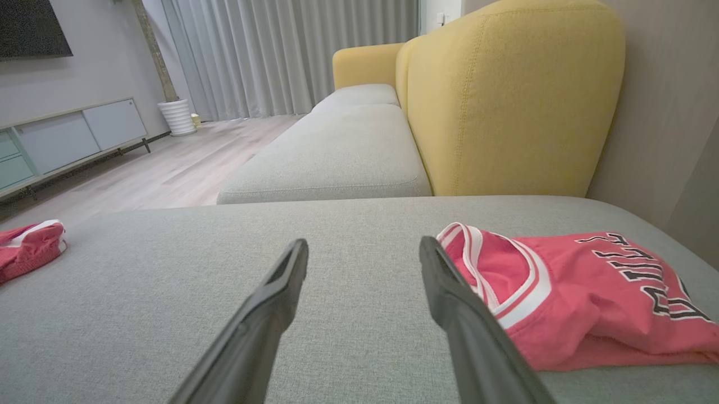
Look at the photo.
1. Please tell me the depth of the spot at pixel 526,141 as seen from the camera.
0.526 m
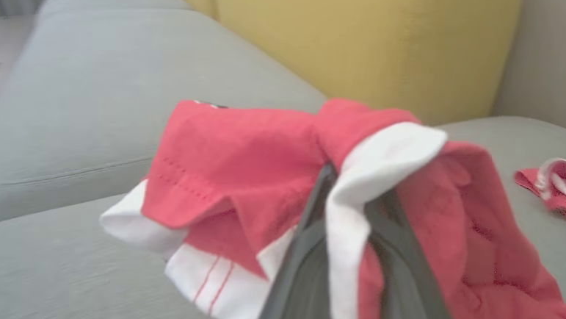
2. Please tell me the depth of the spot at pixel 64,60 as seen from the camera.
0.788 m
